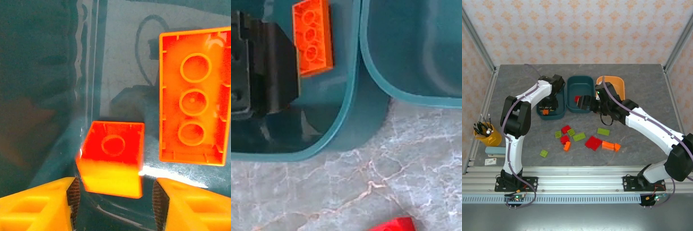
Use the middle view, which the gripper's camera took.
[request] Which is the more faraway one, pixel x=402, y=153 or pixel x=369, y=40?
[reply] pixel x=402, y=153
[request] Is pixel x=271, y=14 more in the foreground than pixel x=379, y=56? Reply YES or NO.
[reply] NO
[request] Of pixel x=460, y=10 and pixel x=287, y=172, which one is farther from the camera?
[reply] pixel x=287, y=172
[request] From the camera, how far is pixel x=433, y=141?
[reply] ~0.305 m
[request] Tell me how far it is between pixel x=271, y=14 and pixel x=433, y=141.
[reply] ~0.205 m
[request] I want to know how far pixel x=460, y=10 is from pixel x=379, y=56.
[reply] ~0.075 m
